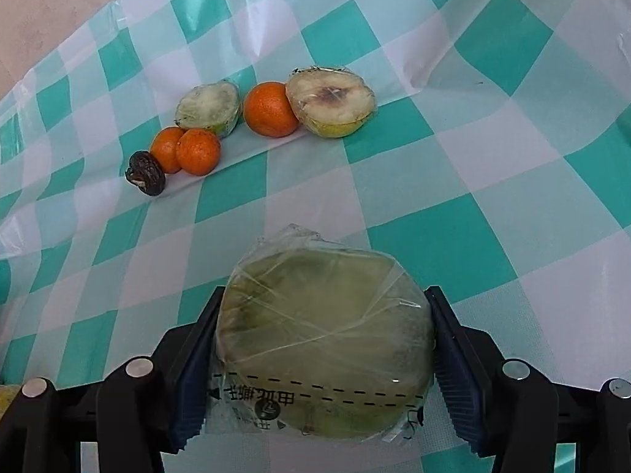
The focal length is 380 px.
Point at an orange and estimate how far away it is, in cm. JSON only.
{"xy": [268, 114], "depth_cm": 27.2}
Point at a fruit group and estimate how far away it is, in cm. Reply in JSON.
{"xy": [166, 141], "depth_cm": 30.2}
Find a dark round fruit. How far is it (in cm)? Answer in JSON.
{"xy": [142, 172], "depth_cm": 28.9}
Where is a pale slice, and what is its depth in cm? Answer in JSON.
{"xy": [332, 103], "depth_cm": 24.7}
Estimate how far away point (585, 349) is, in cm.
10.7
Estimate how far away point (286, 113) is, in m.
0.27
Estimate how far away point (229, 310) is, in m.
0.10
